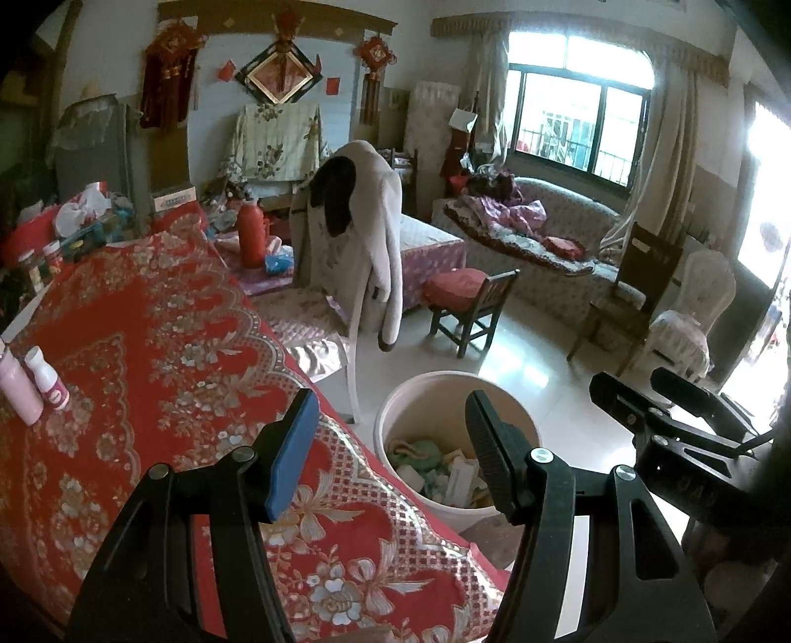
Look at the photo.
<question>Which way, right or left, is the wrong direction to pan the camera to centre the red thermos?
[A] right
[B] left</question>
<answer>A</answer>
<question>Would cropping away the right half of this picture keep the red thermos in view?
[A] yes
[B] no</question>
<answer>A</answer>
